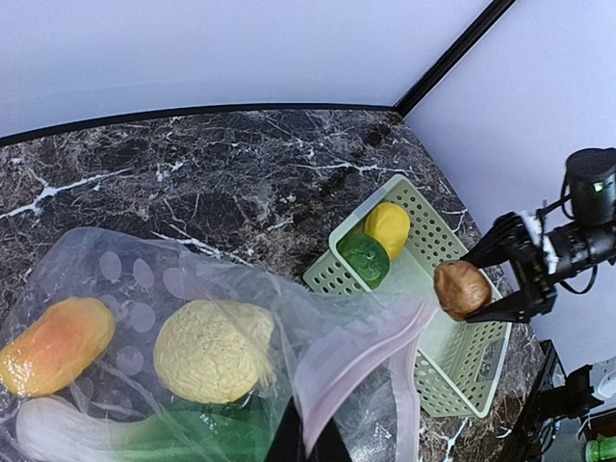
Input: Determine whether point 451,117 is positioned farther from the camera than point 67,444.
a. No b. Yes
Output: b.
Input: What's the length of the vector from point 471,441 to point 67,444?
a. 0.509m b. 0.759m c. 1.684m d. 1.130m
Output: a.
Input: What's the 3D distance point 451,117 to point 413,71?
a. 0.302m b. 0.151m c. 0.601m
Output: b.
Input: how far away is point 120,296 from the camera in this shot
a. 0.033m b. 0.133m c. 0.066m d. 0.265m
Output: d.
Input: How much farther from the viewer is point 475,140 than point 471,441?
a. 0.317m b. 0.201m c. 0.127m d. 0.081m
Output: a.
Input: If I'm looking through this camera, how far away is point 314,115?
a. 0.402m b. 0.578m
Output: b.
